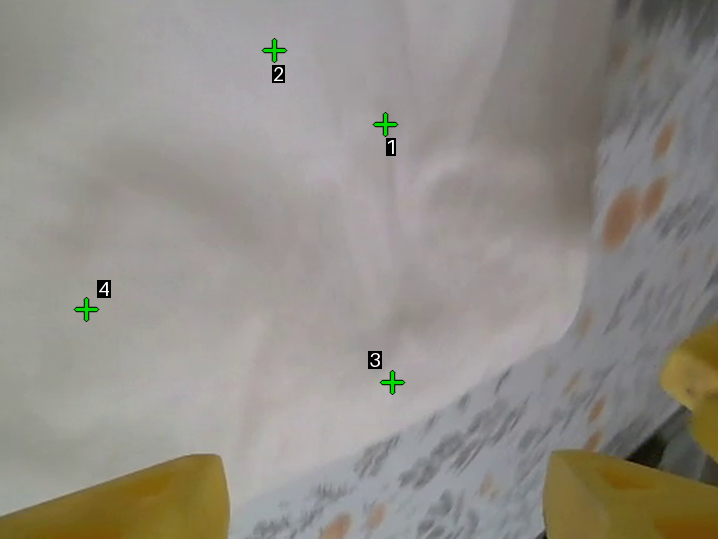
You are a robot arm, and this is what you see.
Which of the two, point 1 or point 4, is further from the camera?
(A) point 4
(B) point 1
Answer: B
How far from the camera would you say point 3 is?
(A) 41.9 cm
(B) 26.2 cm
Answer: B
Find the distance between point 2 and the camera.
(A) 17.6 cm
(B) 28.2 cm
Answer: A
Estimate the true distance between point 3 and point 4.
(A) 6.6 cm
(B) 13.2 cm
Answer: B
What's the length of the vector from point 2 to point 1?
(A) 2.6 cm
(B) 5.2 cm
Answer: B
